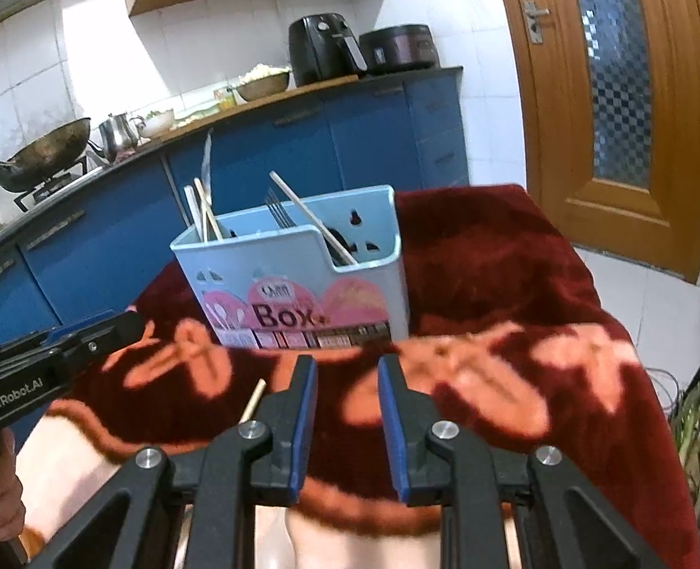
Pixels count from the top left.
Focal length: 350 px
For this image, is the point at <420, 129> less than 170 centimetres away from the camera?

yes

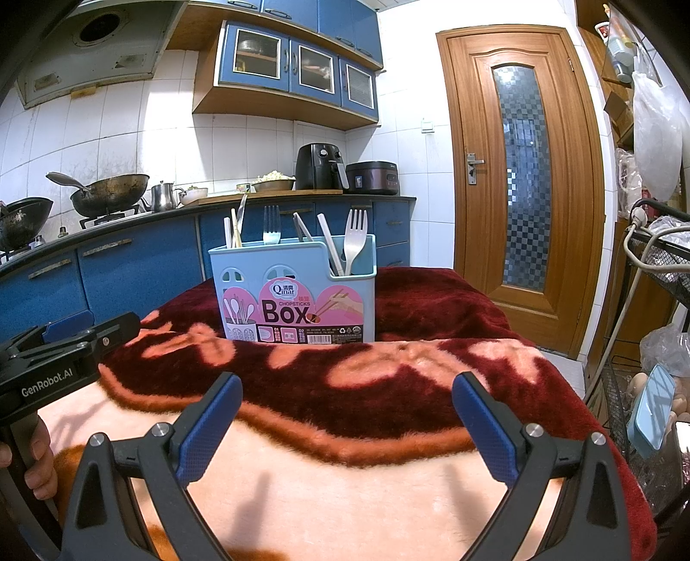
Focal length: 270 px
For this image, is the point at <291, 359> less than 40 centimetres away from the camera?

yes

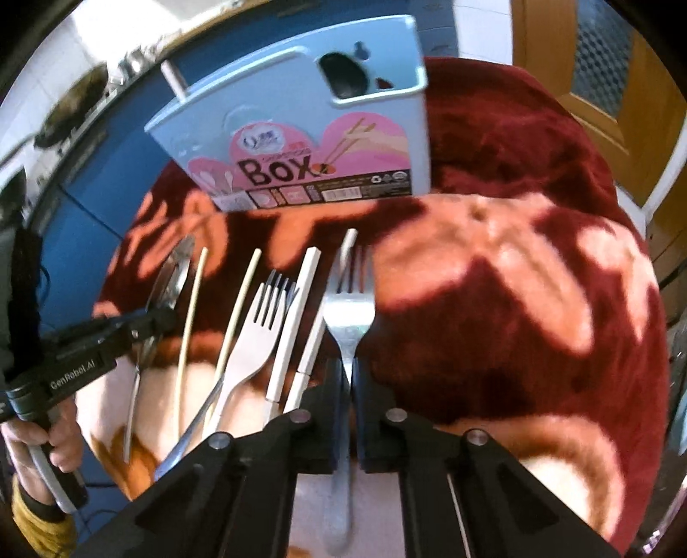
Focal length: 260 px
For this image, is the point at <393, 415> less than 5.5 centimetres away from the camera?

no

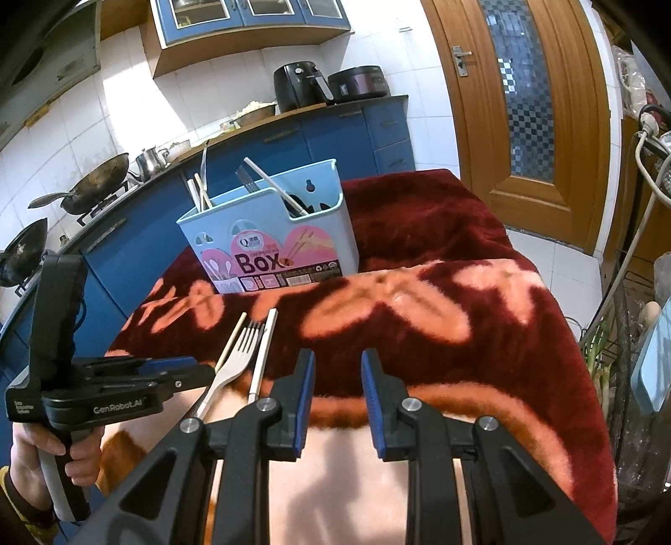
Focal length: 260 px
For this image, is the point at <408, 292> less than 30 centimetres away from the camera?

yes

